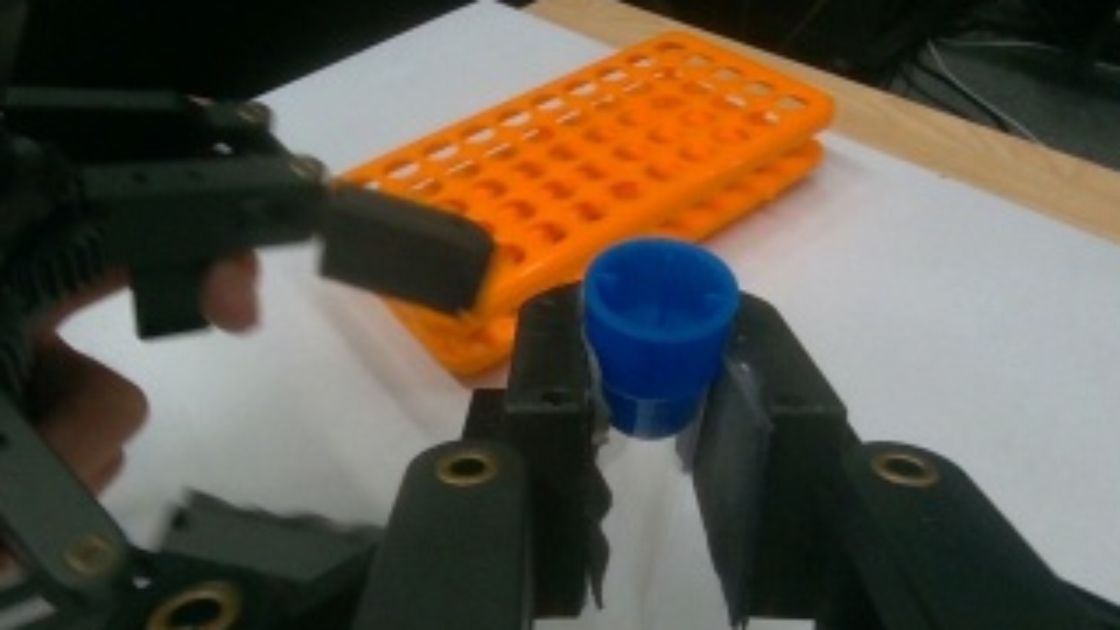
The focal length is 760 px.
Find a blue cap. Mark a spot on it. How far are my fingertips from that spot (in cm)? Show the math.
Where the fingertips would meet: pixel (626, 355), depth ≈ 11.2 cm
Blue cap: pixel (663, 295), depth ≈ 8.6 cm
Forward = object depth − fingertip depth = 8.6 − 11.2 = -2.6 cm
Right of the fingertips ≈ 0.2 cm
Down from the fingertips ≈ -0.8 cm
Total distance = √(forward² + right² + down²) = √((-2.6)² + 0.2² + (-0.8)²) = 2.7 cm
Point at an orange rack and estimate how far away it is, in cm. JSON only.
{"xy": [663, 141], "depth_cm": 38.0}
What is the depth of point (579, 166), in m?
0.36
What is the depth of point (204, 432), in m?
0.32
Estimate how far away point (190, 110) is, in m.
0.19
